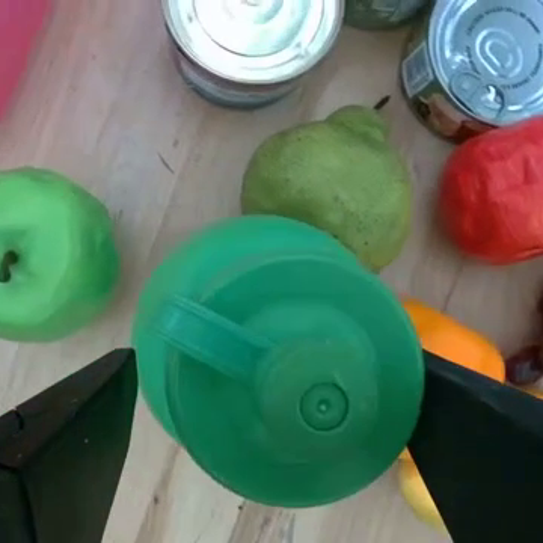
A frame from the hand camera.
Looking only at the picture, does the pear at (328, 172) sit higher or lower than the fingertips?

higher

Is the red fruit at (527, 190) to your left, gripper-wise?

no

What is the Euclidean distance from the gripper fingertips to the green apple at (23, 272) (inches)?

4.6in

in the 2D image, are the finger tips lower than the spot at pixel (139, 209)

yes

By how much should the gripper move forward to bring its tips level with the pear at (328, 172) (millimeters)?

105mm

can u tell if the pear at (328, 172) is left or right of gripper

right

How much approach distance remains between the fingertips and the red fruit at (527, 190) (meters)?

0.114m

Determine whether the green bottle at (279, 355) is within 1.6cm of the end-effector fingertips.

no

